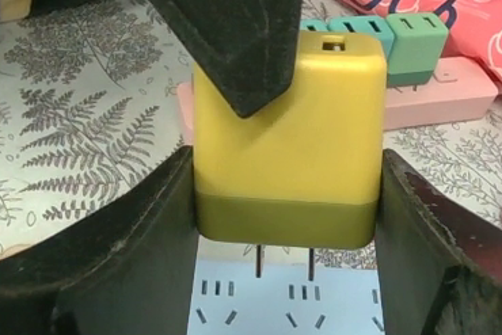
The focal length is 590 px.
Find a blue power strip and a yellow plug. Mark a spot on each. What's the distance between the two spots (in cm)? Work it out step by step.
Blue power strip: at (277, 322), depth ≈ 27.2 cm
Yellow plug: at (289, 159), depth ≈ 12.2 cm
Offset across the image ≈ 9.3 cm
Depth offset = 27.2 - 12.2 = 15.0 cm
Distance = √(offset across the image² + depth offset²) = √(9.3² + 15.0²) = 17.6 cm
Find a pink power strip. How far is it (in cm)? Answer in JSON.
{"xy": [457, 94], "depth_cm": 41.6}
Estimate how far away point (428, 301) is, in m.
0.086
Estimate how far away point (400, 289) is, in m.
0.107
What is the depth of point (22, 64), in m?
0.400
